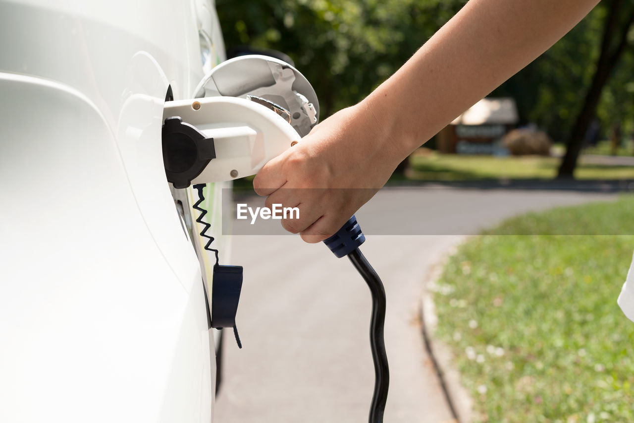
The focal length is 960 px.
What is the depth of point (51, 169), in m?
0.65
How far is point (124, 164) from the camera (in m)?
0.69
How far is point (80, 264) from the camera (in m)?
0.65
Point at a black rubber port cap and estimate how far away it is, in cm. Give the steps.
Position in the image: (184, 151)
Opposite edges: (179, 117), (189, 185)
Apparent span = sqrt((189 - 179)**2 + (185 - 117)**2) = 69 px
Actual span ~ 5.5 cm
Depth = focal length * actual span / apparent span = 960 * 5.5 / 69 = 76.5 cm
